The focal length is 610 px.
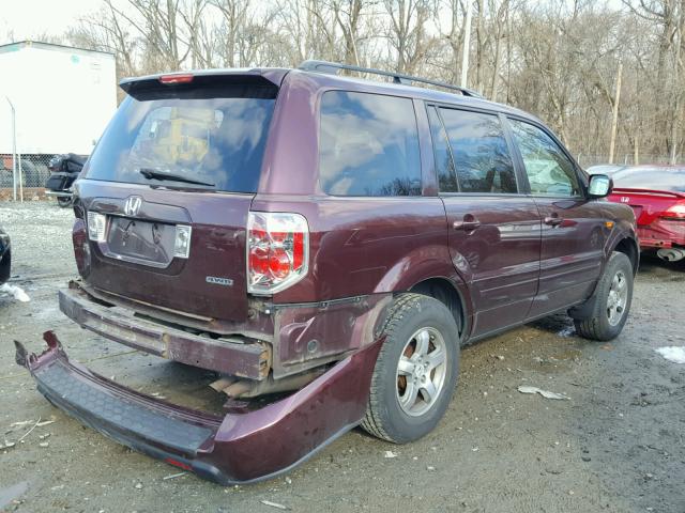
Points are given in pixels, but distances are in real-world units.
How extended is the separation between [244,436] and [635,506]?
1.90 metres

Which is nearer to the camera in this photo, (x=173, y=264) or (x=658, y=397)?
(x=173, y=264)

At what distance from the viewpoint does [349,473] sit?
10.2ft

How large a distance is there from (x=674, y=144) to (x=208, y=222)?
33967 mm

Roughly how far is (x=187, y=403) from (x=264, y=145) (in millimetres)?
1851

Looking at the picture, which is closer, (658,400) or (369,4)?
(658,400)

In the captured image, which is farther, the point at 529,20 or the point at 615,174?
the point at 529,20

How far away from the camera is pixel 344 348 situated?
291 cm

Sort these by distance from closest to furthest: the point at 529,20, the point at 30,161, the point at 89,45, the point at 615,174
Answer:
the point at 615,174, the point at 30,161, the point at 529,20, the point at 89,45

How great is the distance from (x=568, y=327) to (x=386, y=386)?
3401mm

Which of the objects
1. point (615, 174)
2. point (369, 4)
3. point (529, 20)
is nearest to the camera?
point (615, 174)

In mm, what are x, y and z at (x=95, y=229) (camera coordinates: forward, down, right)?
(3281, -148, -1336)

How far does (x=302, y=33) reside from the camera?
30203 millimetres

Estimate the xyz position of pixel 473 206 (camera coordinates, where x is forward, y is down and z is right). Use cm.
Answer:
(371, -30, 80)

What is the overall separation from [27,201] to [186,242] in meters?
14.9

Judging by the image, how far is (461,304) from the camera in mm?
3752

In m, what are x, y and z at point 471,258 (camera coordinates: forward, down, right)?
(3.69, 0.01, 0.79)

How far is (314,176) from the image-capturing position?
2.83 m

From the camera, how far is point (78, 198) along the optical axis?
3.43 metres

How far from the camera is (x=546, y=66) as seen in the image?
3609 cm

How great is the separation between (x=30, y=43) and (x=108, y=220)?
53.7ft

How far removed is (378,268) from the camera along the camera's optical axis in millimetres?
3045

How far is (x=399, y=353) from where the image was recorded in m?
3.15
